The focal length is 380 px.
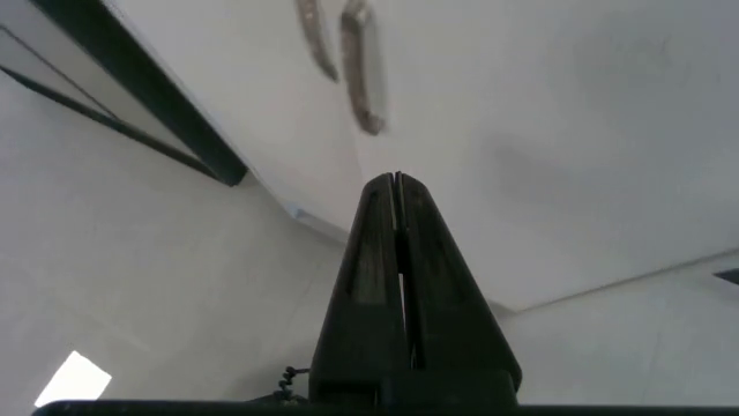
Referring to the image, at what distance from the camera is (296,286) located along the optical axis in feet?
2.831

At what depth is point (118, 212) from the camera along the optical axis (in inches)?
39.71

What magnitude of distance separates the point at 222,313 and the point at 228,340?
0.062 meters

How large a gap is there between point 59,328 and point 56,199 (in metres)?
0.367

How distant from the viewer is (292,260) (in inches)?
34.65

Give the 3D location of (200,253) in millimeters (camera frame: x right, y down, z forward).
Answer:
(-414, 115, 928)

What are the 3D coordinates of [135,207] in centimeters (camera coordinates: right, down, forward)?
(-62.2, 0.1, 100.3)

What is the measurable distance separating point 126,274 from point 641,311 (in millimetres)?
1162

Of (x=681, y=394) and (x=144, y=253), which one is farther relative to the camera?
(x=144, y=253)

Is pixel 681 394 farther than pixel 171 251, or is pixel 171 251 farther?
pixel 171 251

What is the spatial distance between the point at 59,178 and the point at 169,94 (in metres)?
0.660

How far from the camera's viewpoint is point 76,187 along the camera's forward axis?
41.62 inches

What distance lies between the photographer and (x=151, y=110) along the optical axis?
2.240ft

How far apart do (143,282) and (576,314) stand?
98.7 cm

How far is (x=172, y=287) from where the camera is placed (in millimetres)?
909

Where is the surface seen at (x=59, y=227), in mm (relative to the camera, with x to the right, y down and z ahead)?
(-843, 55, 1020)

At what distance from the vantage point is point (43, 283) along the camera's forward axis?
3.185 feet

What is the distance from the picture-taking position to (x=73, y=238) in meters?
1.000

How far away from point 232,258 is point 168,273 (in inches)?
6.68

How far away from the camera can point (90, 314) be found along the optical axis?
92.0cm
